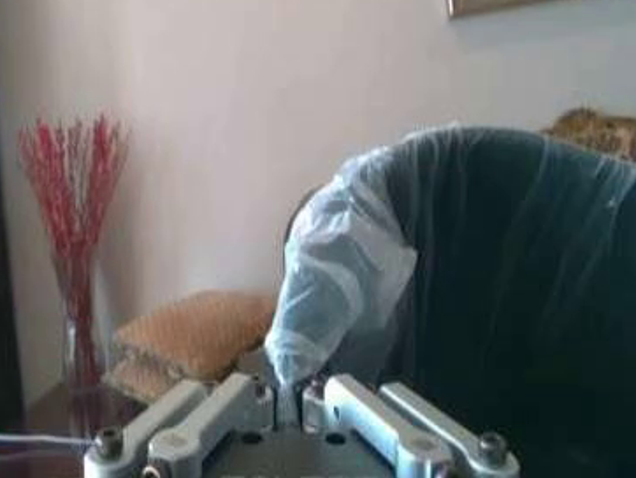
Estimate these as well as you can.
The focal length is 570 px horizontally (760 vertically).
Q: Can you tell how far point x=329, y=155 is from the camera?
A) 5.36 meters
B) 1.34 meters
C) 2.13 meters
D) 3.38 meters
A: C)
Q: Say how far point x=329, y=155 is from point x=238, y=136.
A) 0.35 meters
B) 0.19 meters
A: A)
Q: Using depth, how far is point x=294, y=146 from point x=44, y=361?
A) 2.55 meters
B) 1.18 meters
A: B)
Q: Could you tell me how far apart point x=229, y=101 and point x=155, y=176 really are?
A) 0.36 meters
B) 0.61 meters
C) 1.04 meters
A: A)
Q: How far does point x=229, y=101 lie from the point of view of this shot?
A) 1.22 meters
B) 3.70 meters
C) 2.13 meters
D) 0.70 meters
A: C)
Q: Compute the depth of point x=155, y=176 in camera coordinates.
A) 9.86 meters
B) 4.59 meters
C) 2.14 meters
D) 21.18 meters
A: C)
